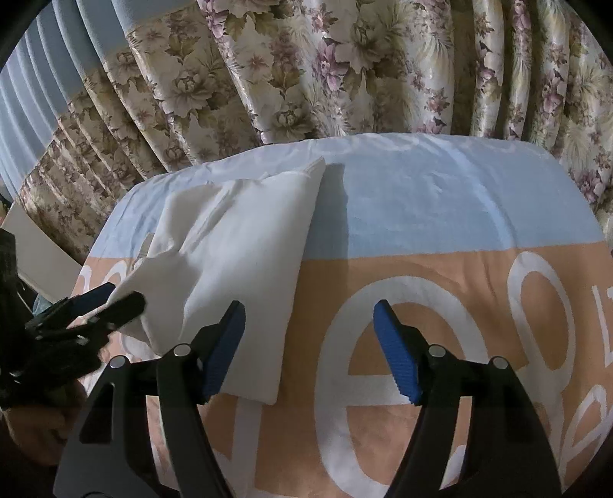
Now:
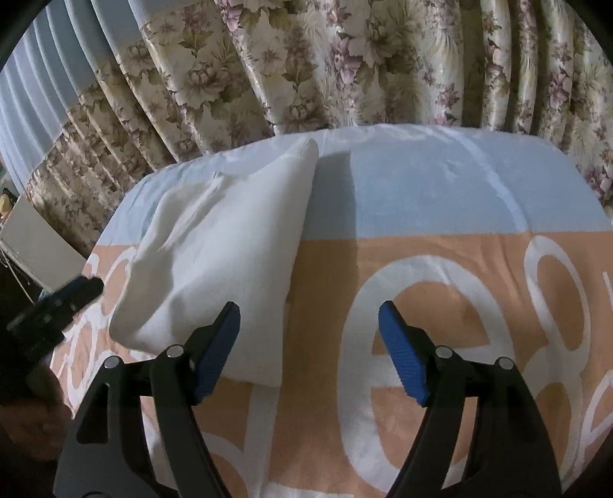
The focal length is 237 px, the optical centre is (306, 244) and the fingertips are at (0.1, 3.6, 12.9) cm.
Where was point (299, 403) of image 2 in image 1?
[280, 419]
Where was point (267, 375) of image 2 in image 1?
[262, 390]
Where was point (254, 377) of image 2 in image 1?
[247, 392]
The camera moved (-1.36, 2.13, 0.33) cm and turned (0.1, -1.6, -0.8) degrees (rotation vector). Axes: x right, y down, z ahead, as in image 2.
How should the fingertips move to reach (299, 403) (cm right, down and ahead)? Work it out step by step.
In image 1: (280, 419)
Lens distortion: too large to triangulate
Depth by eye ≈ 15.3 cm
Right of the camera ≈ -0.6 cm
Down from the camera ≈ 12.3 cm
Offset = (right, down, depth) − fingertips = (-0.6, 12.3, 15.3) − (0.1, 3.6, 12.9) = (-0.7, 8.7, 2.4) cm
Between the fingers? no
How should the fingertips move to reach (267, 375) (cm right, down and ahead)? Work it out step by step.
In image 1: (262, 390)
Lens distortion: too large to triangulate
Depth by eye ≈ 15.8 cm
Right of the camera ≈ -2.9 cm
Down from the camera ≈ 9.9 cm
Offset = (right, down, depth) − fingertips = (-2.9, 9.9, 15.8) − (0.1, 3.6, 12.9) = (-3.0, 6.3, 2.9) cm
Between the fingers? no
